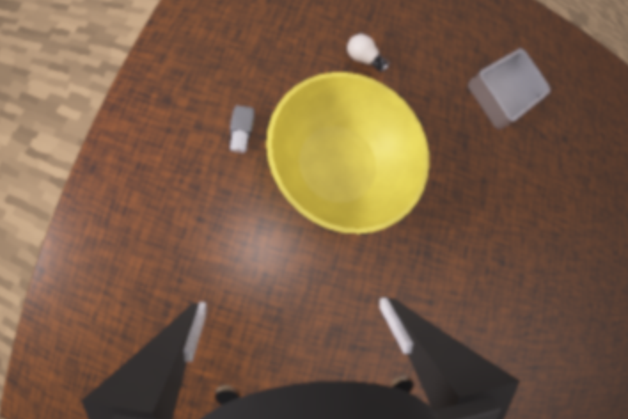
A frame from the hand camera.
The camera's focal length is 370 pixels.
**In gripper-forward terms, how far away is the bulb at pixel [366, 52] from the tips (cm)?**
21.0 centimetres

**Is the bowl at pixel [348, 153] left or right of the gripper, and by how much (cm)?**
right: 5.6 centimetres

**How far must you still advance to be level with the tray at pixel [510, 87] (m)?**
0.238 metres

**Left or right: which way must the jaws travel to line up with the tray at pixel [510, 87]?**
right

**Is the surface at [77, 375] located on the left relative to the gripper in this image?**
yes

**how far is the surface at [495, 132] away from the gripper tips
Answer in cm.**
31.3 centimetres

